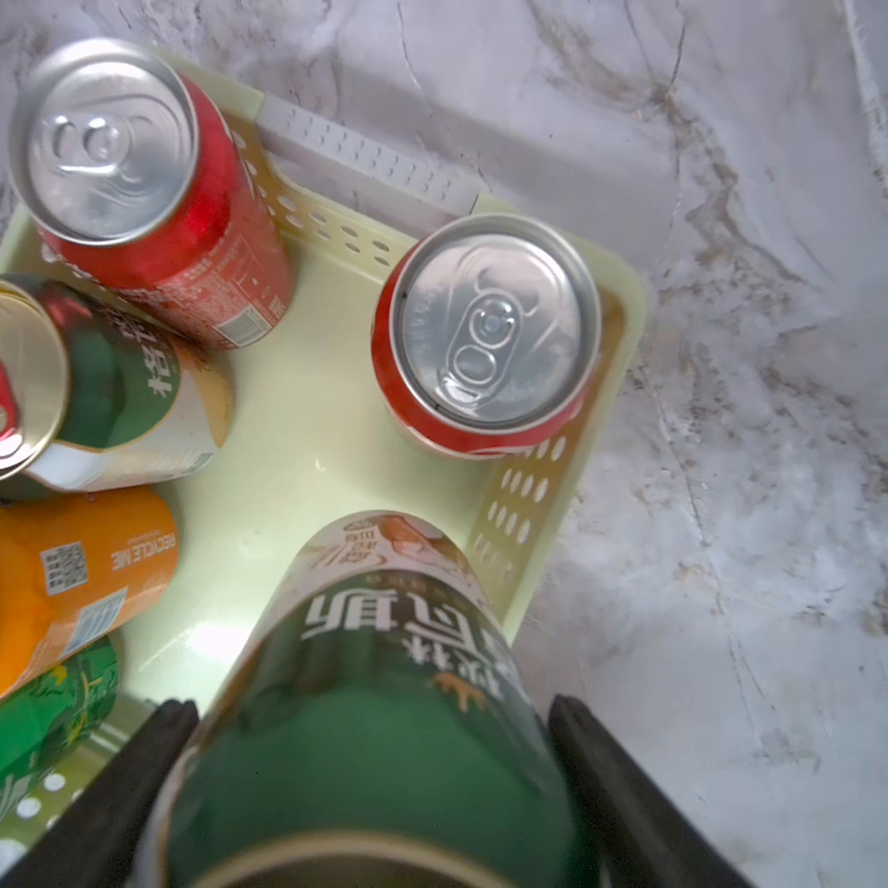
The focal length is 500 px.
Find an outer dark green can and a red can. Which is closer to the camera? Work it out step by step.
Outer dark green can: pixel (366, 766), depth ≈ 5.9 cm
Red can: pixel (140, 198), depth ≈ 13.9 cm
Depths: 5.9 < 13.9
Closer: outer dark green can
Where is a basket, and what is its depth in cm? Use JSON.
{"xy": [317, 457], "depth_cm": 24.7}
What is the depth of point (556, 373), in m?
0.130
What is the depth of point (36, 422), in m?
0.139
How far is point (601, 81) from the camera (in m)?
0.242
